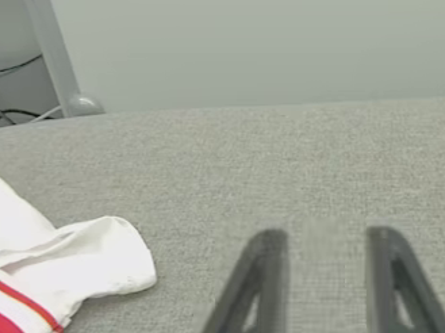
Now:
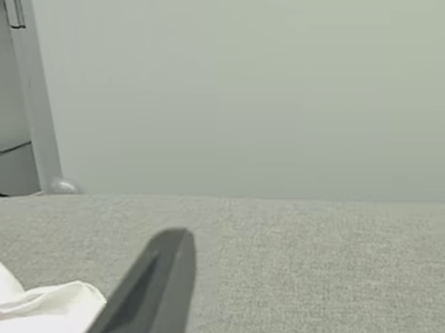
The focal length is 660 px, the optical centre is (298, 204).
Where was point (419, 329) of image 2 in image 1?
out of view
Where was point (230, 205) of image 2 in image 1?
[255, 115]
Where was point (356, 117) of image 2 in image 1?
[380, 3]
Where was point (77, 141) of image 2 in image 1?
[90, 54]
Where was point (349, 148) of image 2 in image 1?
[374, 38]
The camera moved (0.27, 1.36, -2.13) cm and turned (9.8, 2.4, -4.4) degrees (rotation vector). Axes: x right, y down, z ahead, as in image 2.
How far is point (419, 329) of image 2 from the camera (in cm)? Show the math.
Same point in image 1: out of view, so can't triangulate
Estimated depth ≈ 33.9 cm
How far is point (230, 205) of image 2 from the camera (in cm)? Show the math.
Same point in image 1: (255, 115)
Lens distortion: small
Corrected for the turn = (255, 115) rotated by (-9.8, -2.4, 4.4) degrees = (230, 224)
Parallax in y = 224 - 205 = 19 px
Pixels from centre = 224 - 204 = 20 px
Depth = (focal length * move down - pixels from centre * move ahead) / parallax = (660 * 1.36 - 20 * (-2.13)) / 19 = (897.6 - (-42.6)) / 19 = 940.2 / 19 = 49.5 cm
